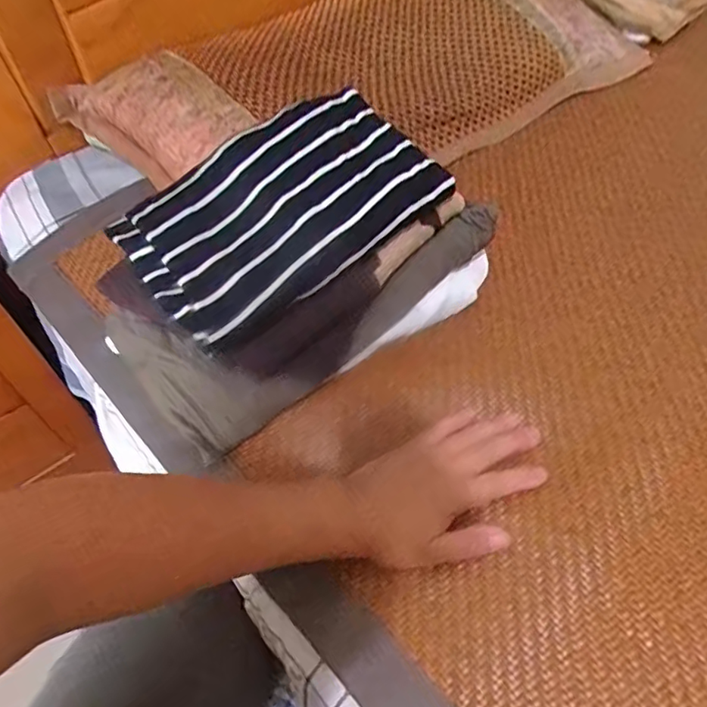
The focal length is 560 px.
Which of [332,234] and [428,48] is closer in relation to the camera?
[332,234]

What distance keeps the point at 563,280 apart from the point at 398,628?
0.370 m

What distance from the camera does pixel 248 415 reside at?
1.541 ft

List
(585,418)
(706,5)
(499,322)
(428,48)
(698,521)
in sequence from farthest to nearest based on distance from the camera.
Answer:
(706,5) → (428,48) → (499,322) → (585,418) → (698,521)

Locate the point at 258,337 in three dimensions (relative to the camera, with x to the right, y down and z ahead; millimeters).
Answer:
(-75, -12, 442)

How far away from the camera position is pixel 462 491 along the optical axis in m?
0.427

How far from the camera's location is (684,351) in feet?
1.647

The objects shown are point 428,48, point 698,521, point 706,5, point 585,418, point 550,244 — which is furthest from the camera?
point 706,5

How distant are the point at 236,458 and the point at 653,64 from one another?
0.791 meters

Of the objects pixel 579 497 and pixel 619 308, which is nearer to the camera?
pixel 579 497

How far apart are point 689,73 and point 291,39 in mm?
548

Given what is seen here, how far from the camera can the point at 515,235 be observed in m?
0.610

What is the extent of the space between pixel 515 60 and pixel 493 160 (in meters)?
0.152

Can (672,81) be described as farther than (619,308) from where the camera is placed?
Yes

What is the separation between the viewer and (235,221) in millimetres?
441

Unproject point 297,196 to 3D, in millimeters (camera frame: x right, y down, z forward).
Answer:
(-44, -124, 445)

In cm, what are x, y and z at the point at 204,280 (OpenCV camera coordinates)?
(-10.9, -5.3, 41.2)

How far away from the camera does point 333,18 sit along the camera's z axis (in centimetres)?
73.3

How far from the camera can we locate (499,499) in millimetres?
426

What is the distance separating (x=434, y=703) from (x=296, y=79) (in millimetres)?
629

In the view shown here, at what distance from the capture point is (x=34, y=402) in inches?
31.29

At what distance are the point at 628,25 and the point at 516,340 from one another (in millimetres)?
625

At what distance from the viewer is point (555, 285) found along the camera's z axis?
22.29 inches
